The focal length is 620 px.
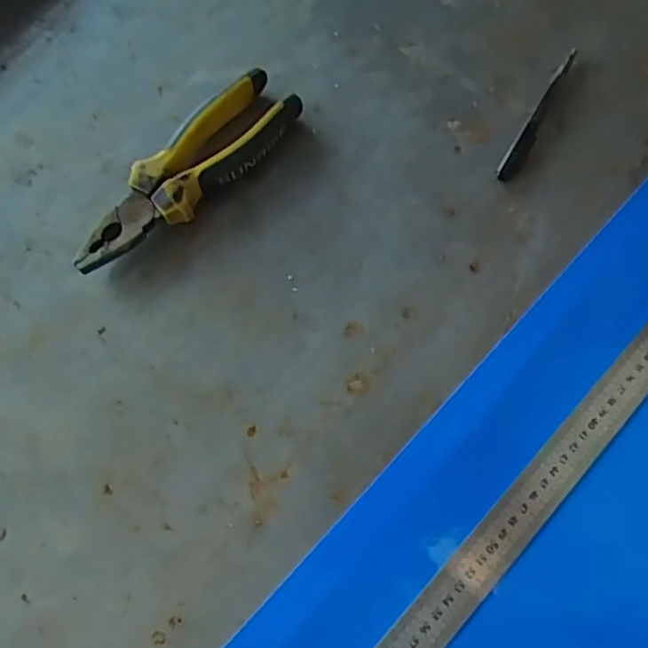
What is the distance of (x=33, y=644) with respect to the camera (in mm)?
350

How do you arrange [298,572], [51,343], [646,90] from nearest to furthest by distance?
[298,572], [51,343], [646,90]

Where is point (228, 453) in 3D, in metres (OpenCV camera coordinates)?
(-0.059, 0.080, 0.384)

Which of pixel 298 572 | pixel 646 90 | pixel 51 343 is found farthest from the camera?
pixel 646 90

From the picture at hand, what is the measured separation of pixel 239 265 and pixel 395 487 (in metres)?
0.179

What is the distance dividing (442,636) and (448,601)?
0.018 metres

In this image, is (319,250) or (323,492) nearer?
(323,492)

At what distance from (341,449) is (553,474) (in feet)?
0.425

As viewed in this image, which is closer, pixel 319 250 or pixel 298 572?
pixel 298 572

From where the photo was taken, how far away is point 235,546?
14.38 inches

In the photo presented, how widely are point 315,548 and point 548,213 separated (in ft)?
0.895

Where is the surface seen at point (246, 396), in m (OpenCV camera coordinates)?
(-0.049, 0.046, 0.395)

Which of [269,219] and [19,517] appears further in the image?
[269,219]

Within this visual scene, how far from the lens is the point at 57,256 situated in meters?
0.425

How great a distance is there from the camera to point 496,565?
36.2 cm

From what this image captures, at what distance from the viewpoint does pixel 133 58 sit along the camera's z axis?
0.477 meters

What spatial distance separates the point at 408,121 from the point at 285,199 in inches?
4.40

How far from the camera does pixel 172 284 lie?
1.381 ft

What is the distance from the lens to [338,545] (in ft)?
1.203

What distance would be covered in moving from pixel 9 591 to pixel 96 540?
55 mm

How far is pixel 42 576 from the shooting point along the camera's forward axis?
0.362 m

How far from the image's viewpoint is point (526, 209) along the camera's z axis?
43.4 cm

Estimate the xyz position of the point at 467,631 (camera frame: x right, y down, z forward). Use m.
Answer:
(0.081, 0.174, 0.351)
